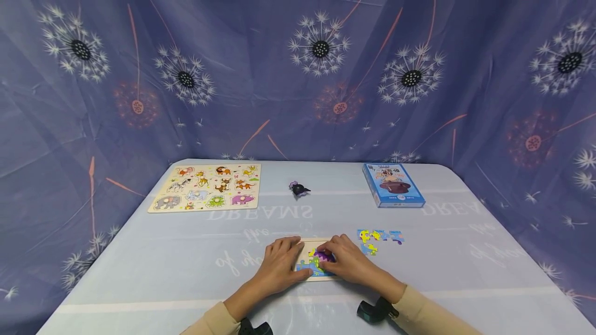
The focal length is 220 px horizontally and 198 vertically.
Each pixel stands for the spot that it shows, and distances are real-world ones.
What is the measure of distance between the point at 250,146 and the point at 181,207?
0.985ft

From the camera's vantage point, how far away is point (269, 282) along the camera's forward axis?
15.54 inches

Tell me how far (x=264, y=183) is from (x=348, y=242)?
33.7 centimetres

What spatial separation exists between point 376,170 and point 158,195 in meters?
0.683

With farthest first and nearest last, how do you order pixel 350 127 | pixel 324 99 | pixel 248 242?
pixel 350 127 > pixel 324 99 > pixel 248 242

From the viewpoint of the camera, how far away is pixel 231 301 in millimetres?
365

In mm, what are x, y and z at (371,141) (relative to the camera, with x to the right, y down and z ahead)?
(256, -105, 749)

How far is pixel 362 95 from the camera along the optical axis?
61.7cm

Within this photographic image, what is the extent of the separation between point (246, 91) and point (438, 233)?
657 mm

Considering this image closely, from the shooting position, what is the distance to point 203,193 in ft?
2.115

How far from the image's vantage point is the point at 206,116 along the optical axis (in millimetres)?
669

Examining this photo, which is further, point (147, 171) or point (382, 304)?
point (147, 171)

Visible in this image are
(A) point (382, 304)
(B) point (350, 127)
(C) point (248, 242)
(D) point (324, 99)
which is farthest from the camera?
(B) point (350, 127)

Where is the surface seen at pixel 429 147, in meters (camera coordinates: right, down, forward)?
(0.480, -0.083, 0.782)

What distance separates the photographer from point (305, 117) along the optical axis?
661mm

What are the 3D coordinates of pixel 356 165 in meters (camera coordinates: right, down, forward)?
(0.221, -0.010, 0.808)

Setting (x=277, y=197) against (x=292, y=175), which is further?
(x=292, y=175)

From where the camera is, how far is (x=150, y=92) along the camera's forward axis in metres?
0.628

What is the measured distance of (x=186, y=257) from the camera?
0.484m

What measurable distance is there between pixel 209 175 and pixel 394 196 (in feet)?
1.909

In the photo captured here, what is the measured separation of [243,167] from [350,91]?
17.35 inches

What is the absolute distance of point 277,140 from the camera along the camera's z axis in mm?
724

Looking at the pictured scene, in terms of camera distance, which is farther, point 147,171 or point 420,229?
point 147,171
